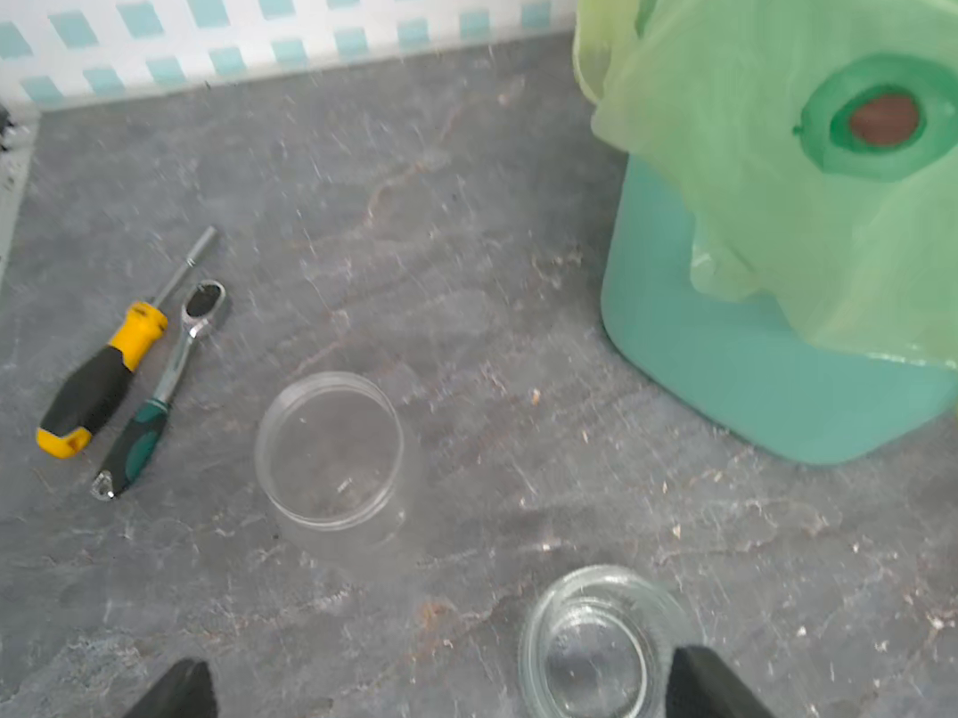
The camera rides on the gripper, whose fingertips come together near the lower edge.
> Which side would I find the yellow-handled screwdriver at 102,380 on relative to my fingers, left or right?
Should be left.
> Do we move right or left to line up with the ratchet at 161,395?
Left.
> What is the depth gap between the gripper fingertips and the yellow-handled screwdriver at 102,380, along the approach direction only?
Roughly 27.8 cm ahead of the tips.
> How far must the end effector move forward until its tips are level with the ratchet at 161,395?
Around 28.1 cm forward.
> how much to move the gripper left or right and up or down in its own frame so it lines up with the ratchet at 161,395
To line the gripper up with the ratchet at 161,395 in its own frame, it should move 17.9 cm left and 11.1 cm down.
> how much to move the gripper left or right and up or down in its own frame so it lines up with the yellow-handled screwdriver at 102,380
It's 21.4 cm left and 9.9 cm down in the gripper's frame.
